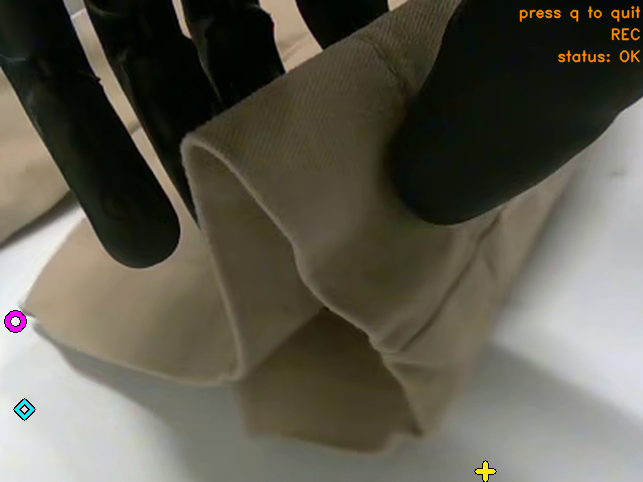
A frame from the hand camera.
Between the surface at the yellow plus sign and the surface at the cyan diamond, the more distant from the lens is the surface at the cyan diamond.
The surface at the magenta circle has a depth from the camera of 247 millimetres.
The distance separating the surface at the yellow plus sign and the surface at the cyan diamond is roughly 155 millimetres.
